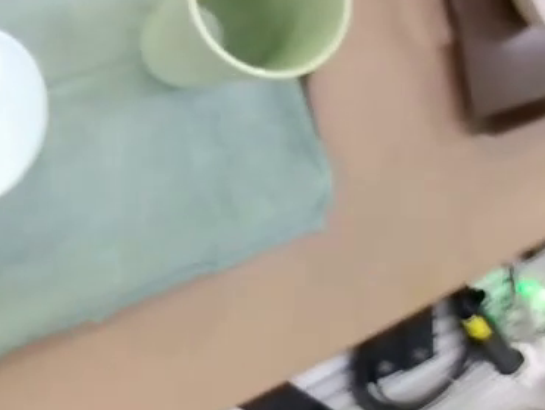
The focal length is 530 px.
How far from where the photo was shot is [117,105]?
38.0 cm

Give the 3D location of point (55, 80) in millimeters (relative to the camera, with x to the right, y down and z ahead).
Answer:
(-153, -90, 351)

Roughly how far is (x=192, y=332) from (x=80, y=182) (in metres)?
0.167

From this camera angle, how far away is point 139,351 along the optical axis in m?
0.428

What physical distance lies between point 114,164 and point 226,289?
153 millimetres

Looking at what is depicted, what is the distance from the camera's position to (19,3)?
1.073 feet

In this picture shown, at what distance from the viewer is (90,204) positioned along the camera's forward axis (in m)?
0.374

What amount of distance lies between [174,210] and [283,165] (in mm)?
102

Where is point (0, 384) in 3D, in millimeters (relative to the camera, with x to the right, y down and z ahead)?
(-216, 132, 366)

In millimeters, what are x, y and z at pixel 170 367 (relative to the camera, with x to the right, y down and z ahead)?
(-91, 139, 445)

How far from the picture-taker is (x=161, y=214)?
40.5 centimetres

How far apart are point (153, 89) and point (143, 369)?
0.754 feet

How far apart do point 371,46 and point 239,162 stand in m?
0.185

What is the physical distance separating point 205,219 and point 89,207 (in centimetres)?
9.7

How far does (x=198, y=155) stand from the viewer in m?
0.413

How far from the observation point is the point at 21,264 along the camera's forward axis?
348 mm

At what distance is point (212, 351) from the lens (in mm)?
464

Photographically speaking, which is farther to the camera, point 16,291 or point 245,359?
point 245,359

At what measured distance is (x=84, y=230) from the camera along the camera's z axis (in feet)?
1.217
